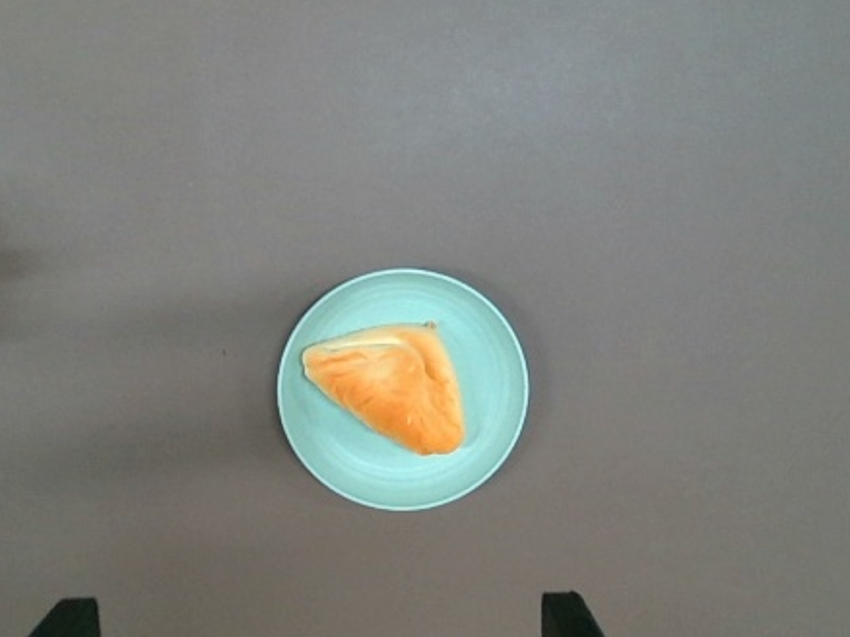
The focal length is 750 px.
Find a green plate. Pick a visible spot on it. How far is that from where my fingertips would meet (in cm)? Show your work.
Where the fingertips would meet: at (328, 588), depth: about 15.5 cm
Green plate: at (359, 465), depth: about 62.4 cm
Forward = object depth - fingertip depth = 62.4 - 15.5 = 46.9 cm
Right of the fingertips: about -0.3 cm
Down from the fingertips: about 5.8 cm
Total distance = sqrt(forward^2 + right^2 + down^2) = sqrt(46.9^2 + (-0.3)^2 + 5.8^2) = 47.3 cm
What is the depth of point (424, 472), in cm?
62.6
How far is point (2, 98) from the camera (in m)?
0.578
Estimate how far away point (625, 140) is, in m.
0.583
